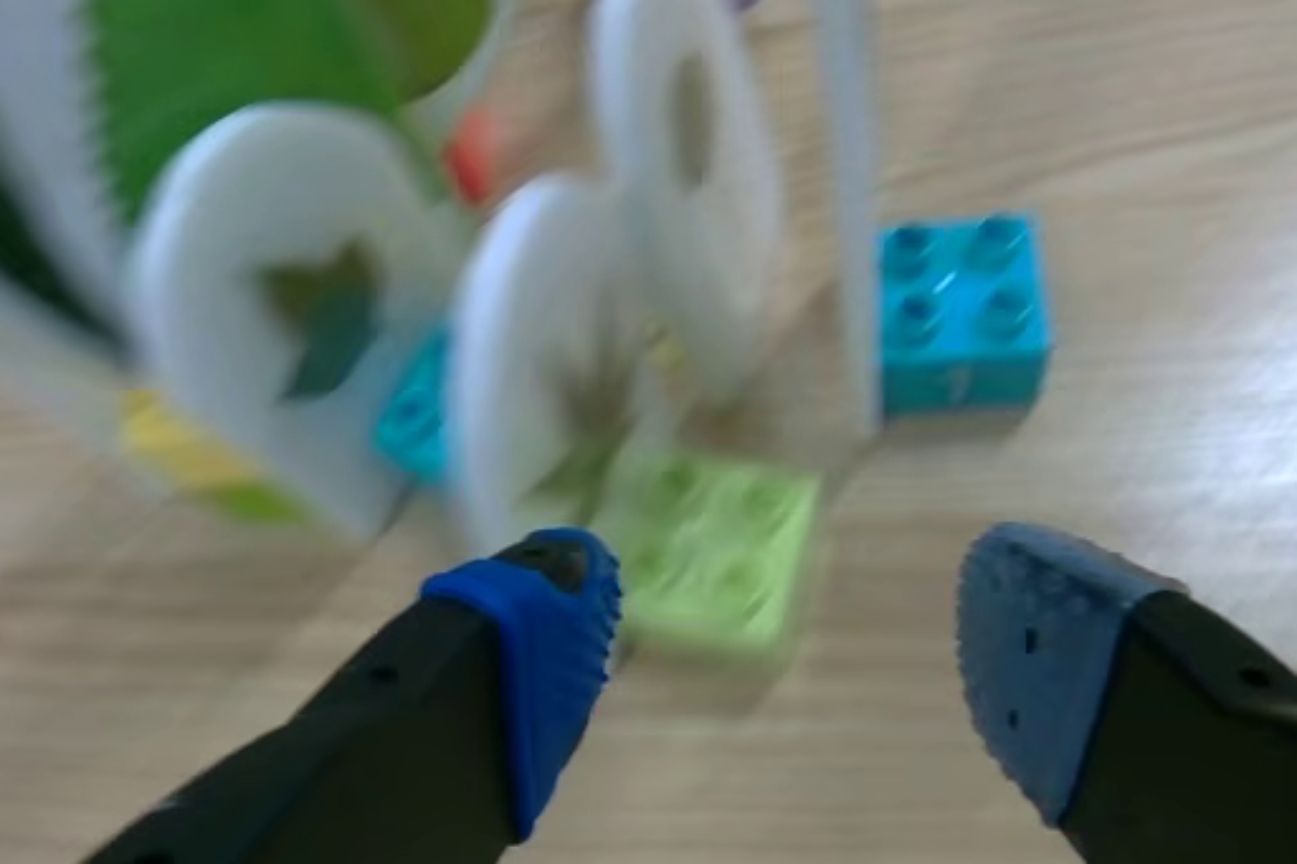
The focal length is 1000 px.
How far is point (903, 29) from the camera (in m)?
0.244
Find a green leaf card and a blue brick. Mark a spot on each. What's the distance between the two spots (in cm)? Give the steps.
Green leaf card: pixel (274, 34), depth: about 15.3 cm
Blue brick: pixel (968, 312), depth: about 18.3 cm
Gap in the image plane: about 12.1 cm
Depth gap = 18.3 - 15.3 = 3.0 cm
Total distance = sqrt(gap in the image plane^2 + depth gap^2) = sqrt(12.1^2 + 3.0^2) = 12.5 cm
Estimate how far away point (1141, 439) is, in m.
0.188
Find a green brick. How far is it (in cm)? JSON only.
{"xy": [702, 558], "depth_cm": 17.2}
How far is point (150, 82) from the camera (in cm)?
14.0
